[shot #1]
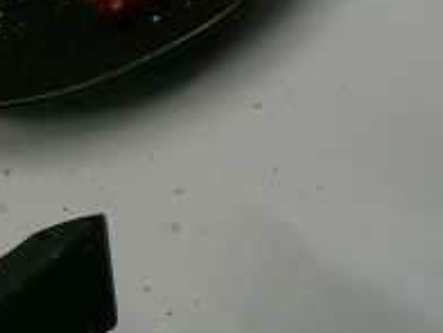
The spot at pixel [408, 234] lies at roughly 12 centimetres from the camera.
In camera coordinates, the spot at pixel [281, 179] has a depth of 15 centimetres.
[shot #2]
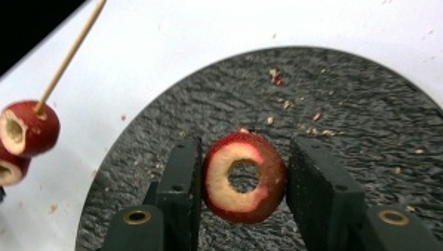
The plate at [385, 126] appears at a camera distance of 16 centimetres.
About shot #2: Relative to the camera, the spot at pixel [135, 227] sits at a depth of 6 centimetres.
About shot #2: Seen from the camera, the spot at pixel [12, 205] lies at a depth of 27 centimetres.
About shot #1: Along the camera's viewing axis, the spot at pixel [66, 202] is 17 centimetres out.
